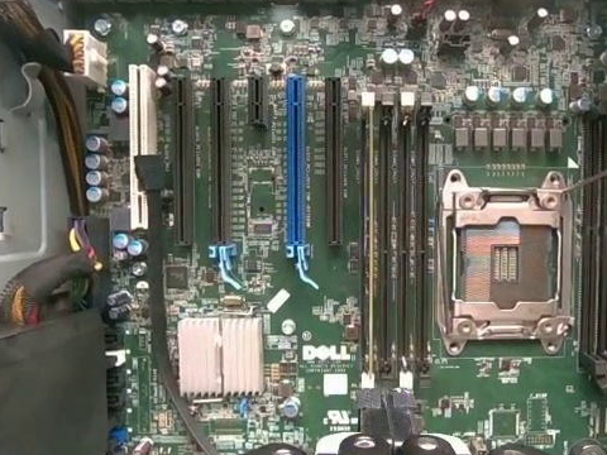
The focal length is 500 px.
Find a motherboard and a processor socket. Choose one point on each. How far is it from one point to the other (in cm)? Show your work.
Motherboard: pixel (382, 226), depth ≈ 27.5 cm
Processor socket: pixel (503, 255), depth ≈ 27.7 cm
Gap in the image plane ≈ 6.9 cm
Depth gap = 27.7 - 27.5 = 0.2 cm
Straight-line distance = sqrt(gap in the image plane^2 + depth gap^2) = sqrt(6.9^2 + 0.2^2) = 6.9 cm
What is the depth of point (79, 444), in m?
0.226
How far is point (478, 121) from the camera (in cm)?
27.5
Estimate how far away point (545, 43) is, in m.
0.275
